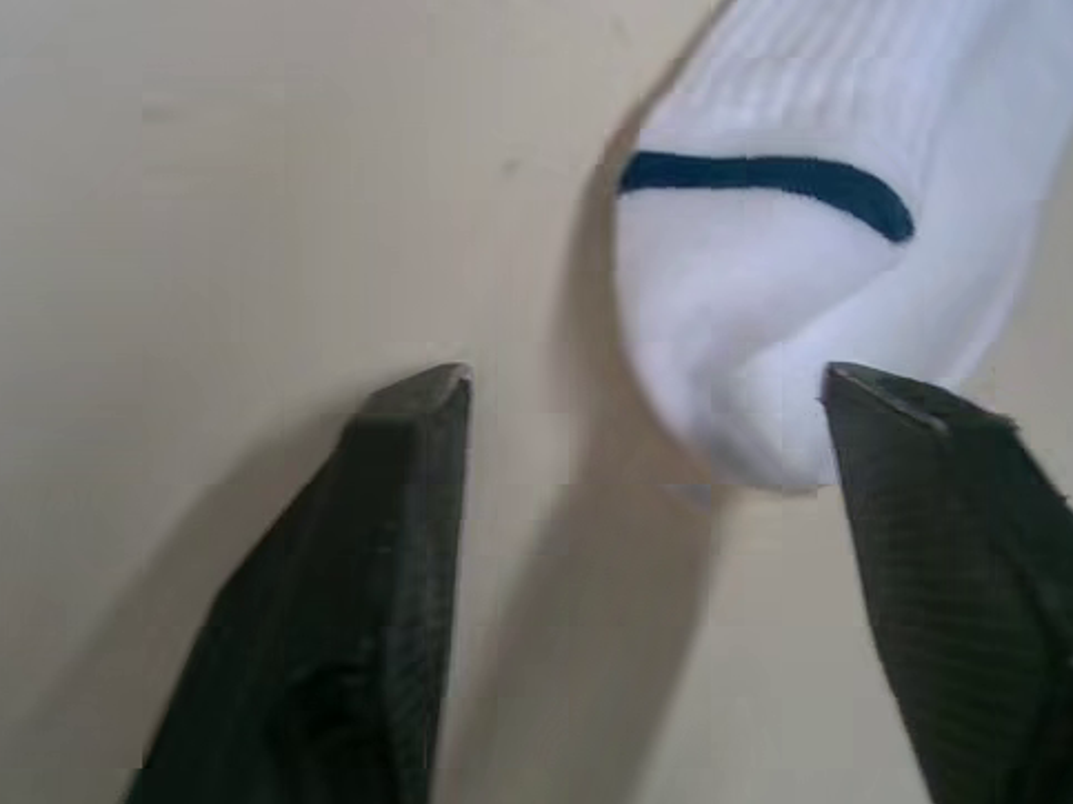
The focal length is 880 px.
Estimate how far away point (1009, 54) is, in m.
0.171
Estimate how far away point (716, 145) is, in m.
0.123
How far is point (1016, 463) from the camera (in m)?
0.071
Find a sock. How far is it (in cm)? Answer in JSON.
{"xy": [774, 178], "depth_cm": 11.2}
